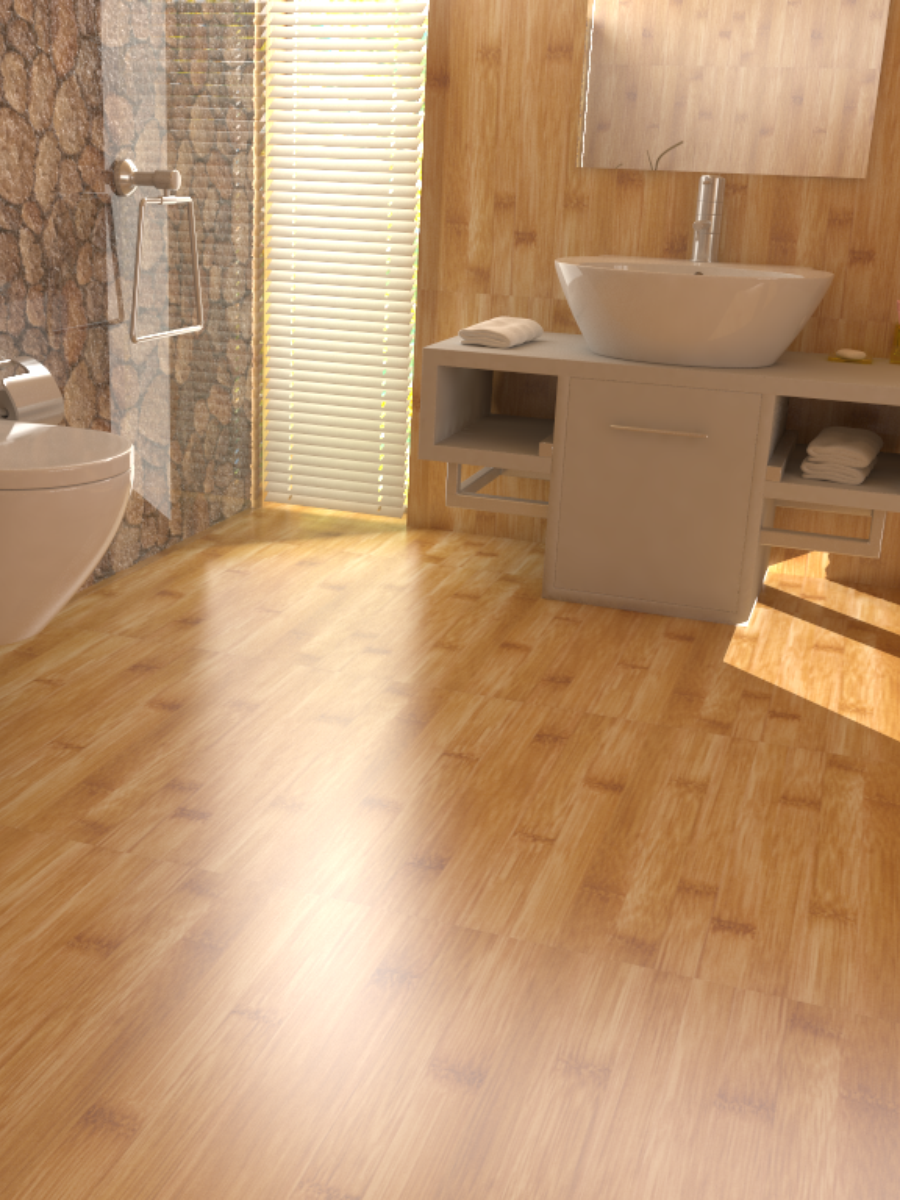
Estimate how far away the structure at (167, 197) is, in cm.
313.8
